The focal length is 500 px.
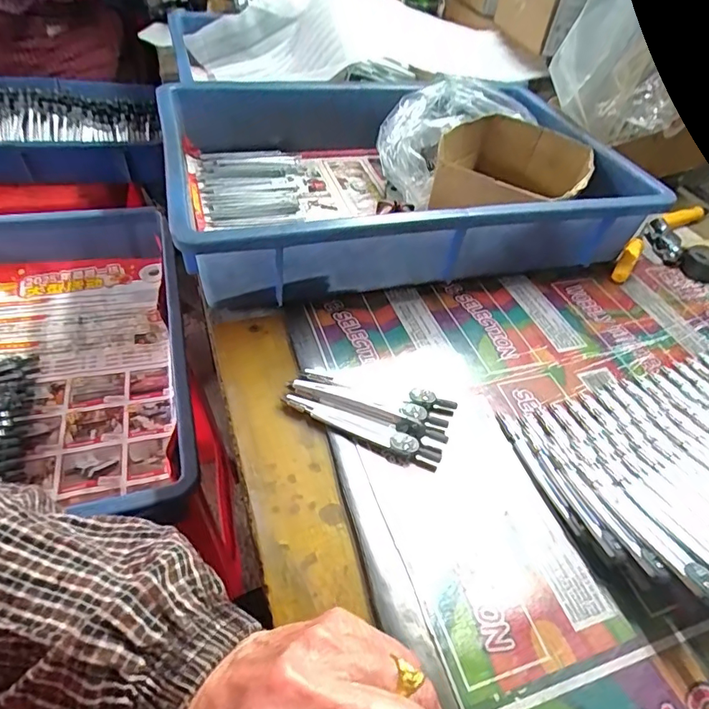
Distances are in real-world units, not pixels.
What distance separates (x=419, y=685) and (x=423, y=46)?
2.906ft

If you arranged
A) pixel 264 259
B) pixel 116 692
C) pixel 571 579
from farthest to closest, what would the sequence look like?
pixel 264 259, pixel 571 579, pixel 116 692

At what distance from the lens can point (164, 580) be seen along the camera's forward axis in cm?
22.6

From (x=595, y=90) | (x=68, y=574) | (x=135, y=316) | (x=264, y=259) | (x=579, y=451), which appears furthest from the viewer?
(x=135, y=316)

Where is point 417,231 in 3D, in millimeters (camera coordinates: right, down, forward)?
(49, -95, 382)

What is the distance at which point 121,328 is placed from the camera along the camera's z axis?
23.28 inches

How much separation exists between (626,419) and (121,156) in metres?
0.77

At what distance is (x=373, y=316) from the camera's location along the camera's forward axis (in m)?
0.41

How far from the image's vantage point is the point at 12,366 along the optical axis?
1.721 ft

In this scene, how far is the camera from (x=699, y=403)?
1.161 feet

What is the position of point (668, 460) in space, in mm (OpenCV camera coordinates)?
(196, 66, 309)

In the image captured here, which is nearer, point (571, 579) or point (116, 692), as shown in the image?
point (116, 692)

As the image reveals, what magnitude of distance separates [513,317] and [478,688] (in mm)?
284

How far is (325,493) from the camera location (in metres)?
0.30

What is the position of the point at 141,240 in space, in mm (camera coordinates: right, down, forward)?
(-288, -155, 670)

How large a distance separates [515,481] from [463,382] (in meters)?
0.08

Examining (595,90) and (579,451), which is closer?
(579,451)

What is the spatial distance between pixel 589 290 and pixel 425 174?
8.15 inches

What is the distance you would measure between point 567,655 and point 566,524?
7.1 centimetres

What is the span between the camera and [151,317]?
609 mm

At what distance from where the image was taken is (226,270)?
357 mm

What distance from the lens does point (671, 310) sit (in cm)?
45.7

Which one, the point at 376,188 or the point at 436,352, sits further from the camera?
the point at 376,188
